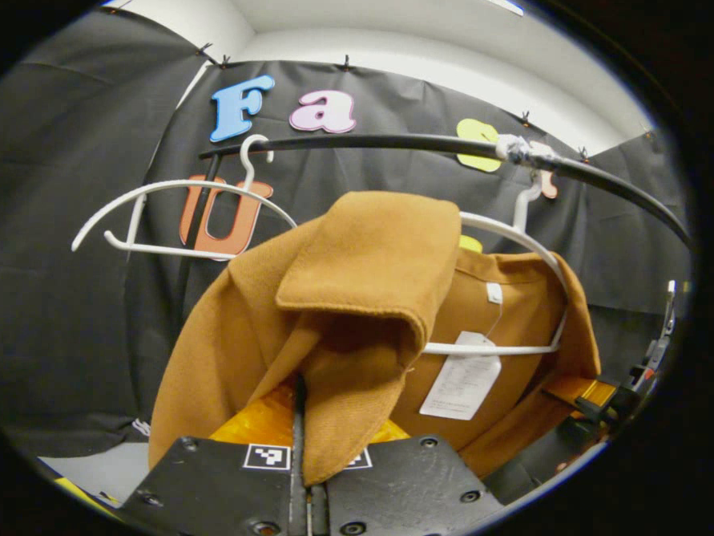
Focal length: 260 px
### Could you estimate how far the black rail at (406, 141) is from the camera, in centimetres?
about 19.6 centimetres

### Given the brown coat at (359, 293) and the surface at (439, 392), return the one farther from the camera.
the surface at (439, 392)

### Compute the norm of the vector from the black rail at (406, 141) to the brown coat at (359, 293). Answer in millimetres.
about 181 millimetres

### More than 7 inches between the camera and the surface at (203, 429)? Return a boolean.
false

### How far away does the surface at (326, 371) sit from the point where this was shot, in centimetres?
about 9.5 centimetres

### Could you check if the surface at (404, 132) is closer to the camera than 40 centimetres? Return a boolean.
false

